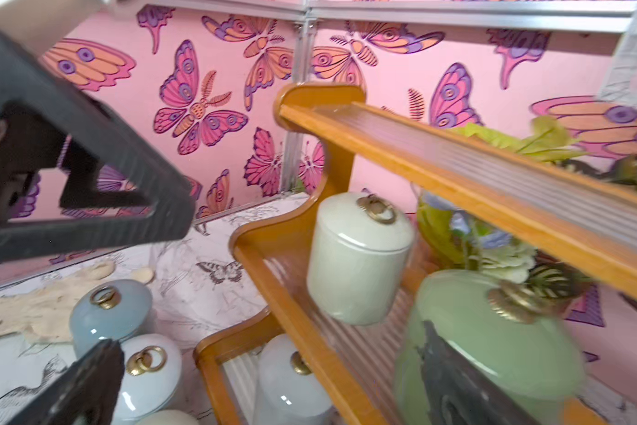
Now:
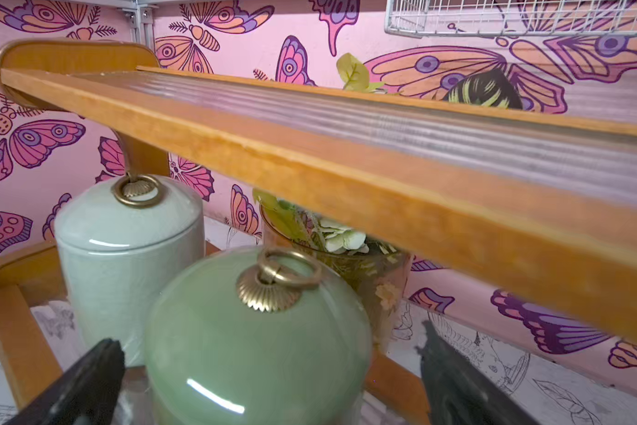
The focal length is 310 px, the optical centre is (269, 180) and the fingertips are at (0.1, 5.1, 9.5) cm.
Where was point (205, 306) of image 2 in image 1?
[463, 305]
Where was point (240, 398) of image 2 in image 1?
[495, 364]
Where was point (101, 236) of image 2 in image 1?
[361, 238]
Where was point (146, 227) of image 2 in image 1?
[388, 238]
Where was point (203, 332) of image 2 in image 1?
[467, 320]
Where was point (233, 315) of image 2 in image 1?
[488, 316]
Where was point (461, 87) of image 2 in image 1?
out of view
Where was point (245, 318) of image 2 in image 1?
[497, 321]
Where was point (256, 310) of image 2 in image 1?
[504, 318]
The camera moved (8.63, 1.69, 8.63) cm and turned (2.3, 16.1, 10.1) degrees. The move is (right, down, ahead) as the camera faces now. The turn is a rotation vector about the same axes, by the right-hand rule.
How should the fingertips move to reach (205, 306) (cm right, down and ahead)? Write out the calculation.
In image 1: (463, 305)
Lens distortion: small
Corrected for the turn = (463, 305) rotated by (-2.3, -16.1, -10.1) degrees = (376, 278)
Shift in x = 376 - 205 = 171 px
Pixels from centre = 376 - 269 = 107 px
Depth = (focal length · move right - pixels from centre · move ahead) / shift = (310 · 8.63 - 107 · 8.63) / 171 = (2675.3 - 923.41) / 171 = 1751.89 / 171 = 10.2 cm
Right of the camera ≈ -2.1 cm
Down from the camera ≈ 3.9 cm
From the fingertips = (right, down, depth) - fingertips = (-2.1, 3.9, 10.2) - (0.1, 5.1, 9.5) = (-2.2, -1.2, 0.7) cm
Would closing now pinch that exact spot? maybe
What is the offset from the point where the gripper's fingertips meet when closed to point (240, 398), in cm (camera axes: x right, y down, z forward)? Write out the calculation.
In image 1: (495, 364)
Lens distortion: small
Corrected for the turn = (495, 364) rotated by (-2.3, -16.1, -10.1) degrees = (409, 321)
Shift in x = 409 - 240 = 169 px
Pixels from centre = 409 - 269 = 140 px
Depth = (focal length · move right - pixels from centre · move ahead) / shift = (310 · 8.63 - 140 · 8.63) / 169 = (2675.3 - 1208.2) / 169 = 1467.1 / 169 = 8.7 cm
Right of the camera ≈ -0.8 cm
Down from the camera ≈ 5.7 cm
From the fingertips = (right, down, depth) - fingertips = (-0.8, 5.7, 8.7) - (0.1, 5.1, 9.5) = (-0.9, 0.6, -0.8) cm
Would closing now pinch that exact spot? yes
